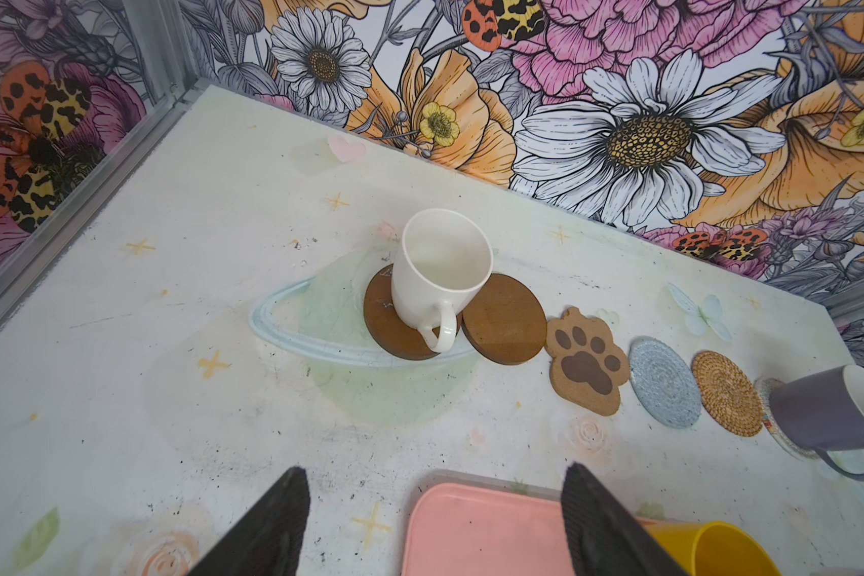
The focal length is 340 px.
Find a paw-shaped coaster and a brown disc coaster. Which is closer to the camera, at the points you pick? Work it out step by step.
Paw-shaped coaster: at (590, 363), depth ≈ 41.4 cm
Brown disc coaster: at (401, 340), depth ≈ 35.1 cm
Compare the depths: 35.1 < 41.4
Closer: brown disc coaster
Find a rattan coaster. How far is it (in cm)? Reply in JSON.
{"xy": [766, 385], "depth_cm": 49.0}
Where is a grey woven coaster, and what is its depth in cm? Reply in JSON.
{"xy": [661, 378], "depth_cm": 43.5}
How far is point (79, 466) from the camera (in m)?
0.243
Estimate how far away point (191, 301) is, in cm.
31.8
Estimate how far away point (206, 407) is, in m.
0.283
